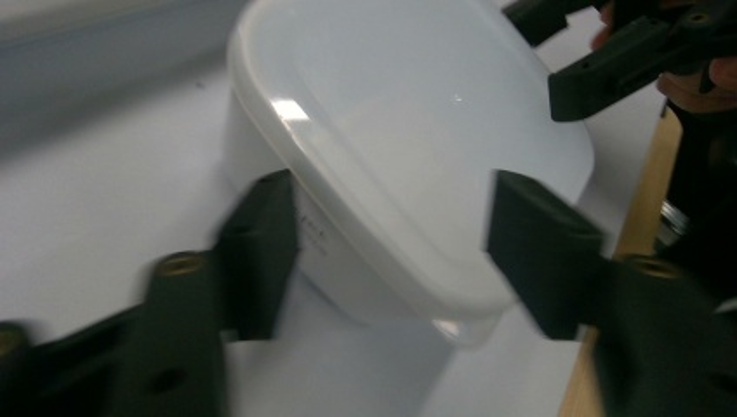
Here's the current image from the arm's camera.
What is the distance between the camera and point x=92, y=318, in m? -> 0.117
Between point x=87, y=44 and point x=358, y=225, which is at greater depth? -> point x=87, y=44
Looking at this photo, what's the depth of point x=181, y=278, in m? -> 0.068
From the camera, how far is point x=551, y=317, in m? -> 0.081
Distance, point x=87, y=44 to point x=551, y=317, in m? -> 0.195
how about point x=597, y=235, is it farther than 0.1 m from the camera -> no
